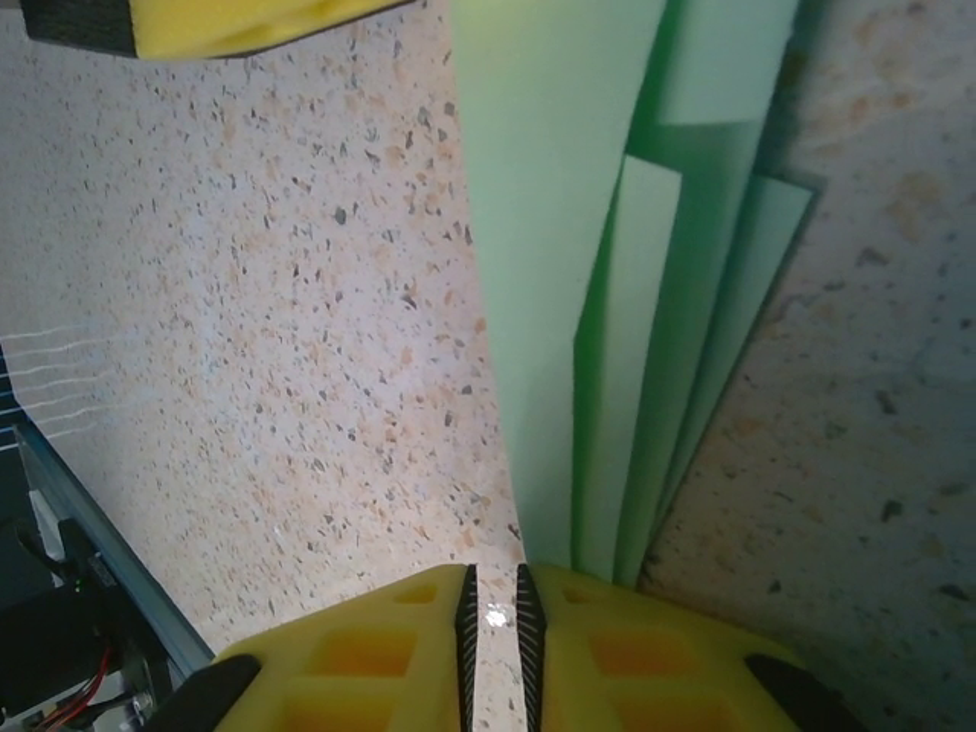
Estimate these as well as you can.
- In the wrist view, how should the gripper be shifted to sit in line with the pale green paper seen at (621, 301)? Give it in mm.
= right: 14 / up: 48
